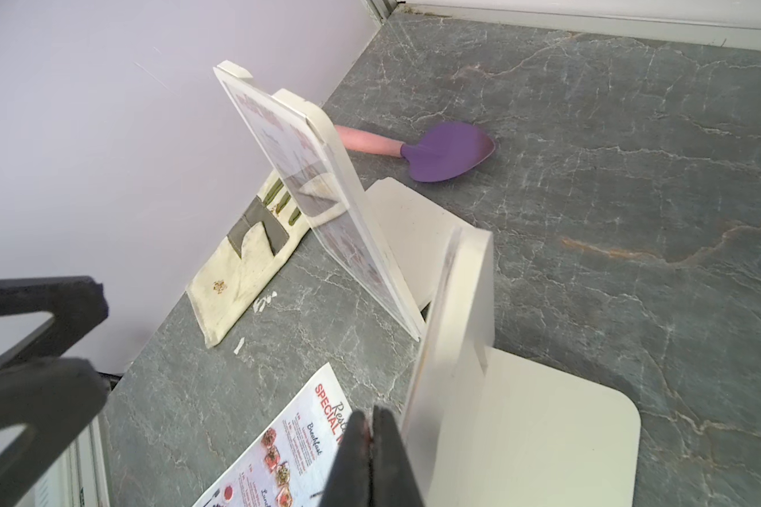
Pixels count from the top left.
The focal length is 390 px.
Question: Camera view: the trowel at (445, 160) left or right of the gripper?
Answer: Right

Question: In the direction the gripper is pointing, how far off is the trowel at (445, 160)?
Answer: Approximately 31.5 centimeters

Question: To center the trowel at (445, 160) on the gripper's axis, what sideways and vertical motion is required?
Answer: 7.8 centimeters right / 4.0 centimeters down

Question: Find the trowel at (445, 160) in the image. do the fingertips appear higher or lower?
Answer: Lower

